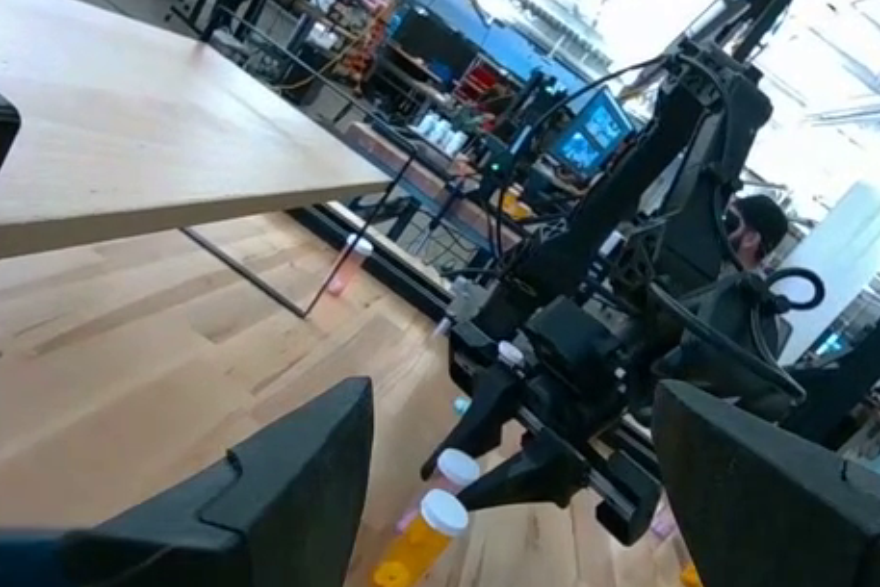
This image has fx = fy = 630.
What lateral offset do the fingertips have to make up to be aligned with the orange bottle at x=440, y=524? Measure in centimeters.
=> Left by 2.5 centimetres.
What is the depth gap between the gripper fingertips and the orange bottle at x=440, y=524, along the approach direction only? Measure in centimeters.
=> About 16.4 centimetres.
